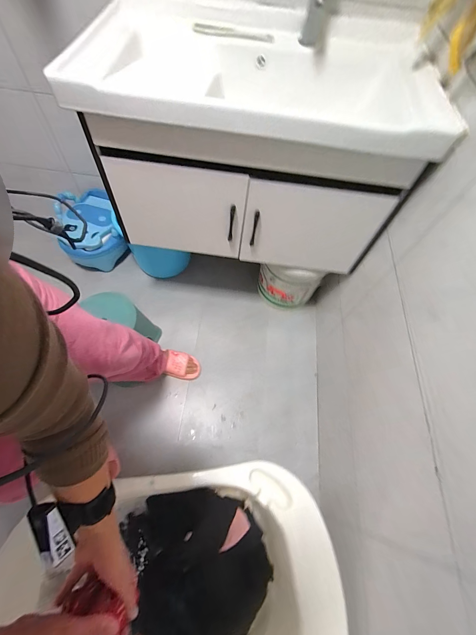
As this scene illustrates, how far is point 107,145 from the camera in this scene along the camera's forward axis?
641 mm

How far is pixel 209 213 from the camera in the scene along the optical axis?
0.78 m

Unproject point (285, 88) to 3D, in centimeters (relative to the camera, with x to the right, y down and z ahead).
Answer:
(12.3, -61.8, 76.2)

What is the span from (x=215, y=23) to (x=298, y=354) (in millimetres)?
1036

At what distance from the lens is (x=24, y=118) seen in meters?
1.11

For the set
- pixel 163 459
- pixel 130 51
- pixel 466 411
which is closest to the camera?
pixel 466 411

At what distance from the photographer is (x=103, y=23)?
0.66 m

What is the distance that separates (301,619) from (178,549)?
0.34 m

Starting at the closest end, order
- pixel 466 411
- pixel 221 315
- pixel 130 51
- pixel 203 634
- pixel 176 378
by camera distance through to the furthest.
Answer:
pixel 466 411
pixel 203 634
pixel 130 51
pixel 176 378
pixel 221 315

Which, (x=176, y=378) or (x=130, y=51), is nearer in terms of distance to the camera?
(x=130, y=51)

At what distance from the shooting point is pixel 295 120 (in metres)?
0.53

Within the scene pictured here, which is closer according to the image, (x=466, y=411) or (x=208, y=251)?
(x=466, y=411)

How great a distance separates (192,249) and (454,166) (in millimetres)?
685

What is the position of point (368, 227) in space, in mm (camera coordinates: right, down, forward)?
(349, -240, 761)

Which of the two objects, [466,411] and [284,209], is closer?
[466,411]

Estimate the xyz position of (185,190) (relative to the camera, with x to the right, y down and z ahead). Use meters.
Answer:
(-0.144, -0.338, 0.729)

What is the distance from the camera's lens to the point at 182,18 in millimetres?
733

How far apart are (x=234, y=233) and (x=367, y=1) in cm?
64.3

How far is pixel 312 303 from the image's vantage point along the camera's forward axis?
1.18 metres

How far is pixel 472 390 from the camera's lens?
0.44 m

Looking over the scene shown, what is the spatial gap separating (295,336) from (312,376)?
0.17 meters

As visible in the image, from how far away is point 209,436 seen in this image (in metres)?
1.01

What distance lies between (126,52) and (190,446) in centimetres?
120.8
